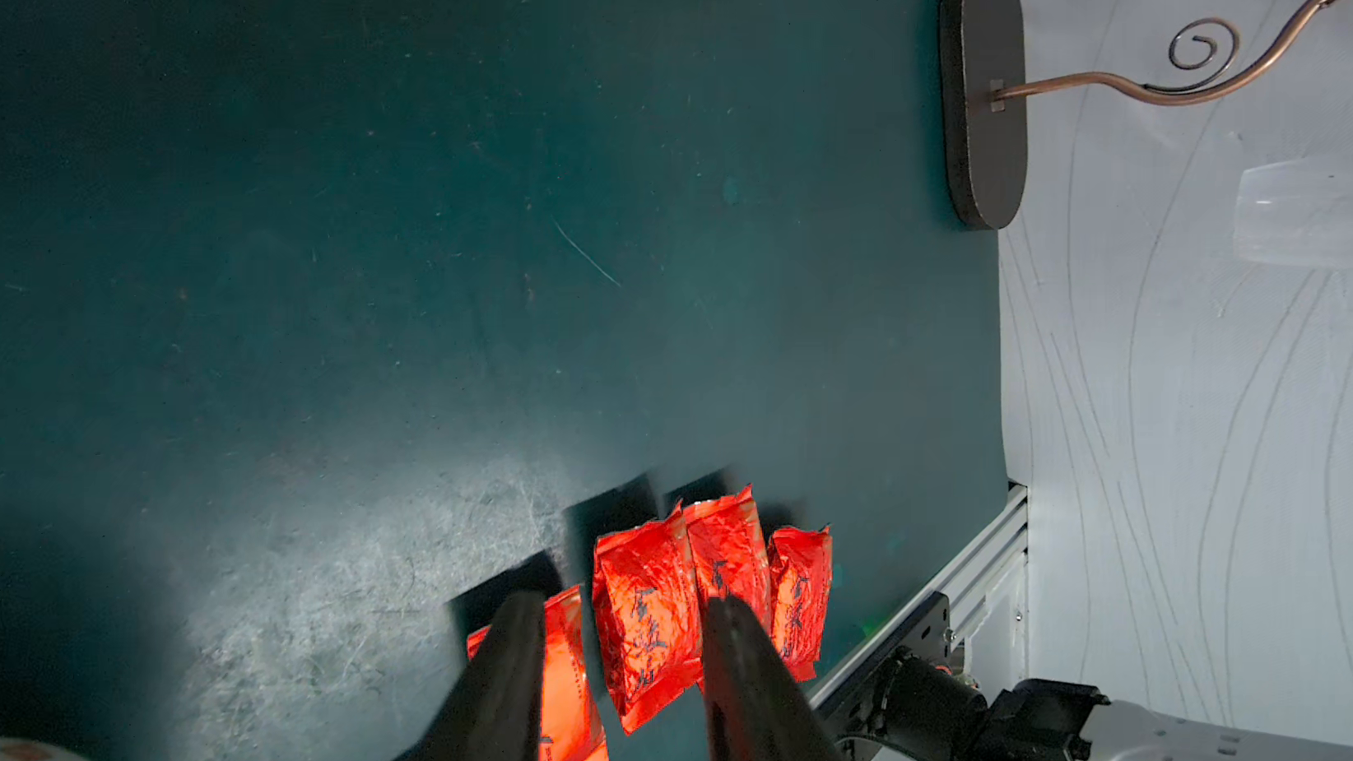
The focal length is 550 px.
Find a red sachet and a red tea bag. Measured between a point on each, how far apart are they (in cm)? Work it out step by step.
Red sachet: pixel (574, 755), depth ≈ 25.2 cm
Red tea bag: pixel (645, 587), depth ≈ 26.5 cm
Offset across the image ≈ 7.4 cm
Depth offset = 26.5 - 25.2 = 1.3 cm
Distance = √(offset across the image² + depth offset²) = √(7.4² + 1.3²) = 7.5 cm
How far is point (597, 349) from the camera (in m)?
0.272
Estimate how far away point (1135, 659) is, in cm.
56.6
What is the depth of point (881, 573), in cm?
44.2
